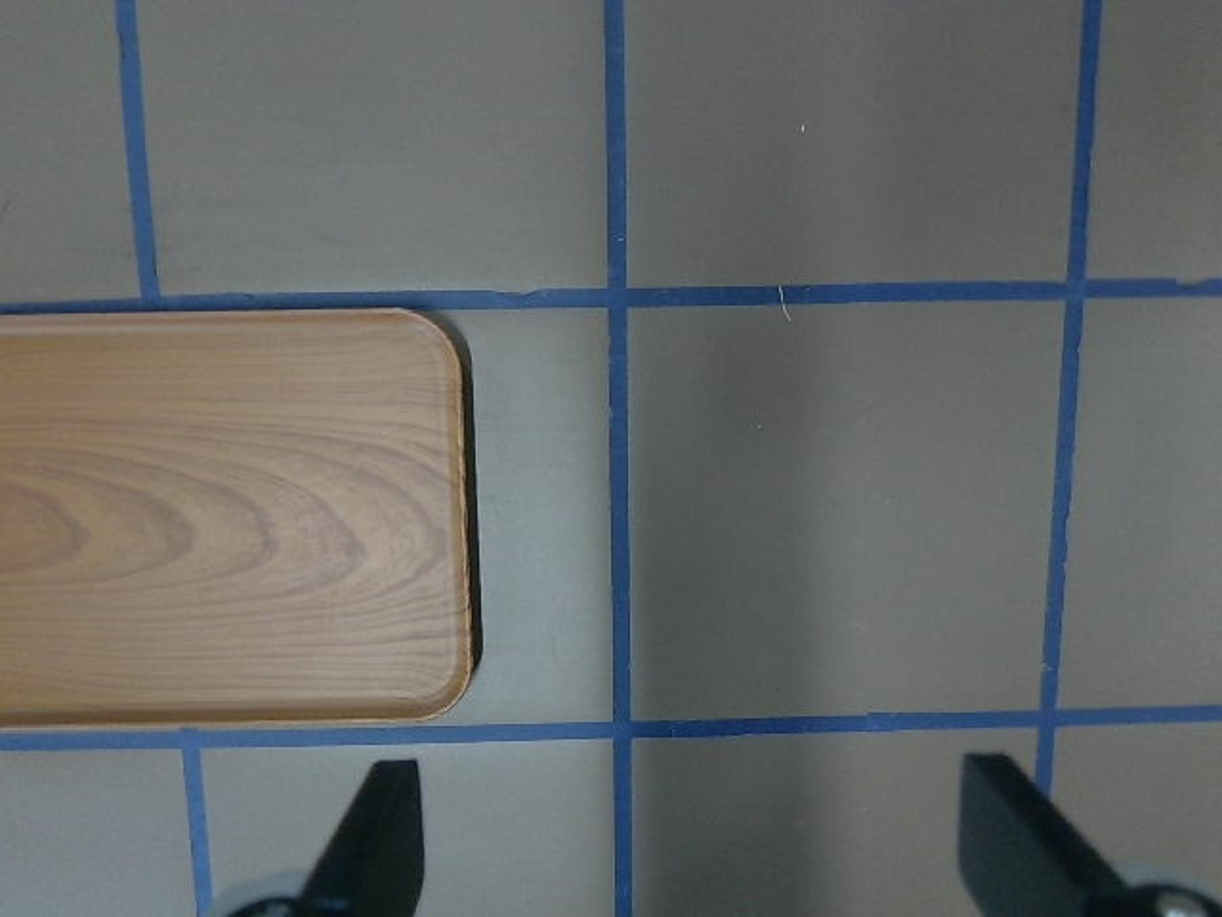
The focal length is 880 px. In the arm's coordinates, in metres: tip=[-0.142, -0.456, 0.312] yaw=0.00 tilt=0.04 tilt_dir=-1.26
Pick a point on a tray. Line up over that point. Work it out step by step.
Tray: at (235, 486)
Going straight down, the gripper lands at: (632, 483)
Gap right in the image ≈ -0.213 m
Gap up in the image ≈ 0.002 m
Image right, in the arm's axes = (cos(yaw), sin(yaw)) = (cos(0.00), sin(0.00)) = (1.000, 0.000)
Image up, in the arm's axes = (-sin(yaw), cos(yaw)) = (0.000, 1.000)
Move = gap right × image right + gap up × image up = -0.213 × (1.000, 0.000) + 0.002 × (0.000, 1.000) = (-0.213, 0.002) m
Goal = tip + move = (-0.142, -0.456) + (-0.213, 0.002) = (-0.355, -0.454) m
Distance to move = √((-0.213)² + 0.002²) = 0.213 m
Lined up before the move (within 0.02 m)? 0.213 ≥ 0.02, so no
